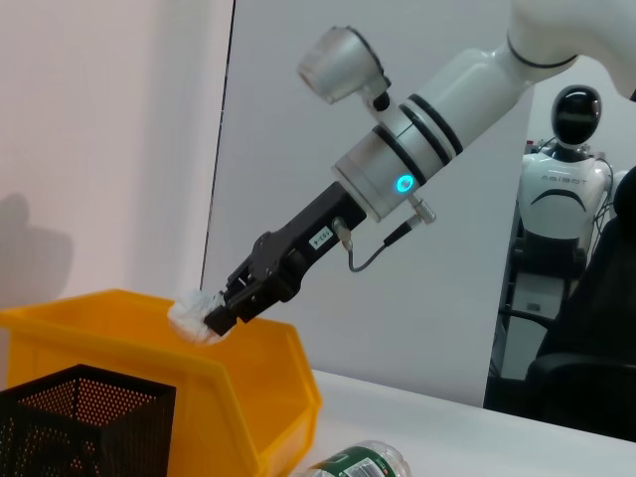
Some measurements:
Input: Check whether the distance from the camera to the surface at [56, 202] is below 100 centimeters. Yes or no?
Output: yes
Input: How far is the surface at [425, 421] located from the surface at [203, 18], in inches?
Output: 21.6 inches
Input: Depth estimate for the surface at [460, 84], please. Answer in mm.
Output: 417 millimeters
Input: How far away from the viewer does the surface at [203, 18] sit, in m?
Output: 0.755 meters
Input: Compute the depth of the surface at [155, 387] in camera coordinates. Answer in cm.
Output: 36.7 centimeters
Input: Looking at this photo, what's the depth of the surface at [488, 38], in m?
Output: 0.741 meters
